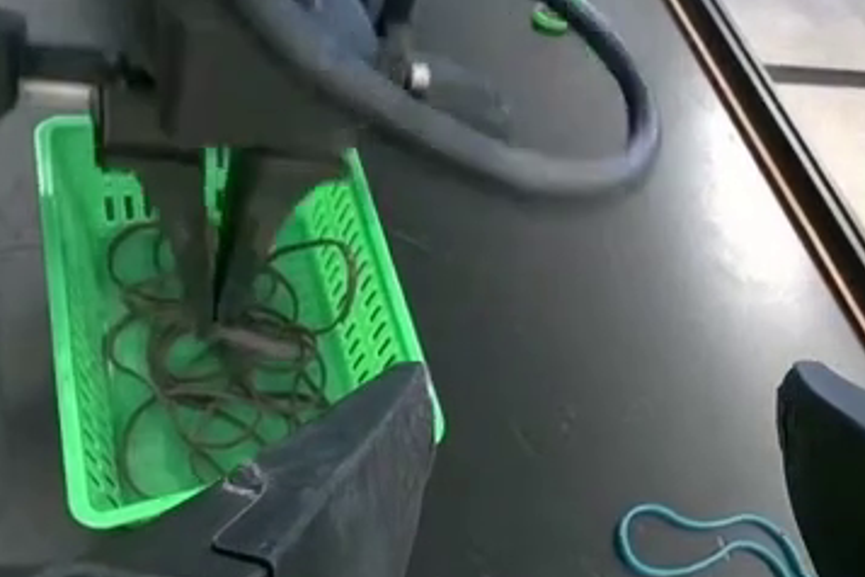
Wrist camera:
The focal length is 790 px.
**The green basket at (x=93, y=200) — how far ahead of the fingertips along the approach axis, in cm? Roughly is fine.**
Around 21 cm to go.

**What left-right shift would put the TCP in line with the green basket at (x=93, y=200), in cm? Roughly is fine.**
Looks like 19 cm to the left.

